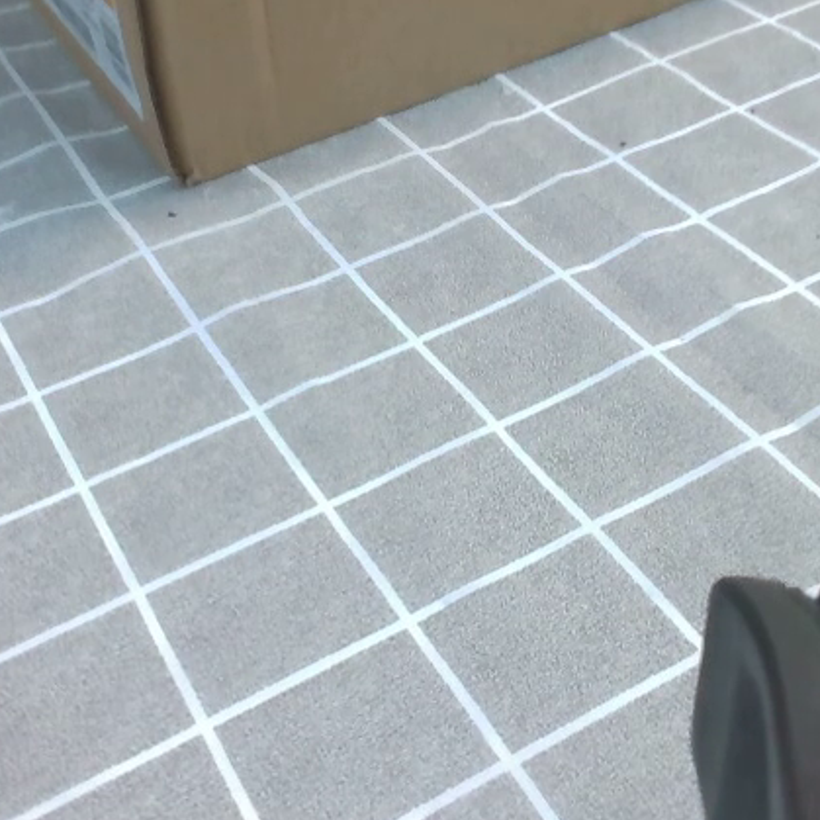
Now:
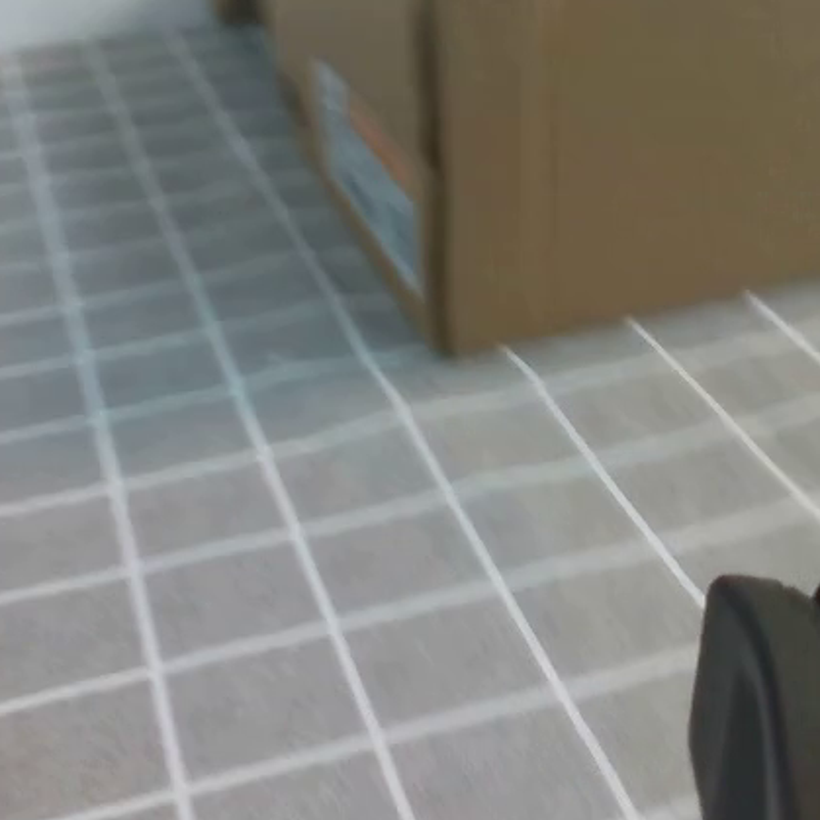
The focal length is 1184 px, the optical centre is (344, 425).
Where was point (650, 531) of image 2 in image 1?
[409, 331]
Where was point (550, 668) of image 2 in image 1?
[313, 484]
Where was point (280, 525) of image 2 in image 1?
[16, 390]
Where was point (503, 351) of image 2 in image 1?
[250, 171]
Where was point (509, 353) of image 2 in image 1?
[256, 171]
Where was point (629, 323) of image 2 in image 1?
[380, 122]
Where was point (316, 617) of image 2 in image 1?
[63, 481]
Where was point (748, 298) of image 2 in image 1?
[500, 80]
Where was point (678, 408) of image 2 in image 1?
[432, 200]
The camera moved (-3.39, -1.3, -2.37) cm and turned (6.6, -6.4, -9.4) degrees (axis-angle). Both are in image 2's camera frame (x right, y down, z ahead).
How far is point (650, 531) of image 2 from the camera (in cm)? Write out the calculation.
In image 1: (409, 331)
Lens distortion: small
Without the rotation = (409, 331) rotated by (-6.6, 6.4, 9.4) degrees = (546, 490)
Shift in x = 546 - 650 = -104 px
Pixels from centre = 546 - 344 = 202 px
Depth = (focal length * move right - pixels from centre * move ahead) / shift = (1184 * (-3.39) - 202 * (-2.37)) / (-104) = (-4013.76 - (-478.74)) / (-104) = -3535.02 / (-104) = 34.0 cm
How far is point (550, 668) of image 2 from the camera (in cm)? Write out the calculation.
In image 1: (313, 484)
Lens distortion: small
Without the rotation = (313, 484) rotated by (-6.6, 6.4, 9.4) degrees = (425, 627)
Shift in x = 425 - 550 = -125 px
Pixels from centre = 425 - 344 = 81 px
Depth = (focal length * move right - pixels from centre * move ahead) / shift = (1184 * (-3.39) - 81 * (-2.37)) / (-125) = (-4013.76 - (-191.97)) / (-125) = -3821.79 / (-125) = 30.6 cm
